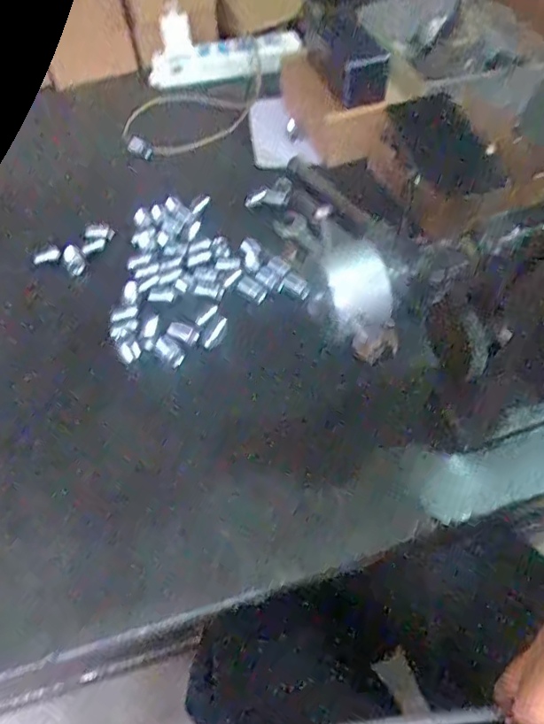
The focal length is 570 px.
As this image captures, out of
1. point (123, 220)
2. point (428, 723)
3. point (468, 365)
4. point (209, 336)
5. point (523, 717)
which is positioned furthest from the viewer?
point (123, 220)

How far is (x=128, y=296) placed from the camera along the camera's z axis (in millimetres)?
525

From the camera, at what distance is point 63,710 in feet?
2.674

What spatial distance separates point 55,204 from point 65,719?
711 millimetres

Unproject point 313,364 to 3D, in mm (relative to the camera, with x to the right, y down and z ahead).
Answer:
(34, 2, 469)

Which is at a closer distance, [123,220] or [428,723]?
[428,723]

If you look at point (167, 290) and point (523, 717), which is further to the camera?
point (167, 290)

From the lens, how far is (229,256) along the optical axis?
0.554m

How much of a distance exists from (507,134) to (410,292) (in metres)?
0.259

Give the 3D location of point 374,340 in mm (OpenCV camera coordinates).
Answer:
(82, -17, 456)

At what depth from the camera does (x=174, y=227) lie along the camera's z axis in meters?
0.579

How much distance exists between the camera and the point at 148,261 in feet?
1.808

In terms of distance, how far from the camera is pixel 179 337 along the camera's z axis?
19.71 inches

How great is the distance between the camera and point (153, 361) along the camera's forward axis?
49.3 centimetres

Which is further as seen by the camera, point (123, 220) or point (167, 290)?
point (123, 220)

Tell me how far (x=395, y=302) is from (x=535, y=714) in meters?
0.277

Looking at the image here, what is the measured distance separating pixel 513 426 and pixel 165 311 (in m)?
0.305

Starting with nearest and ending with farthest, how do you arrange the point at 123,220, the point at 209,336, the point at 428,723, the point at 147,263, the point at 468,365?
1. the point at 428,723
2. the point at 468,365
3. the point at 209,336
4. the point at 147,263
5. the point at 123,220

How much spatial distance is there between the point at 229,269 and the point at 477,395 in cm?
25.1

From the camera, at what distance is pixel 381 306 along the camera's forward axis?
44.7cm

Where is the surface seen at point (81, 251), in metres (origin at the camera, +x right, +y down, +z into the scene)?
(-0.196, -0.114, 0.586)

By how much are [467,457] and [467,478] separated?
0.052 ft

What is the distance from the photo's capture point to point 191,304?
20.26 inches
